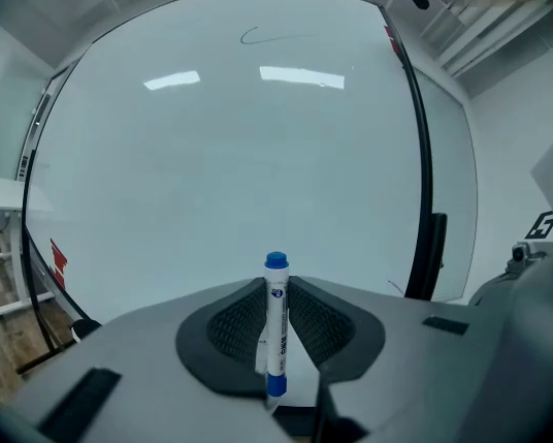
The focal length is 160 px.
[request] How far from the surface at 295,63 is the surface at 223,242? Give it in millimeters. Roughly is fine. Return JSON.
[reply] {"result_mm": 247}
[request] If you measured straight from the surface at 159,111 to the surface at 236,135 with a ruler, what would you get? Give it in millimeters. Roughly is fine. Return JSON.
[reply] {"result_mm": 130}
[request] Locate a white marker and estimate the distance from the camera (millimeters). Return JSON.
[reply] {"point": [275, 319], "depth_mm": 112}
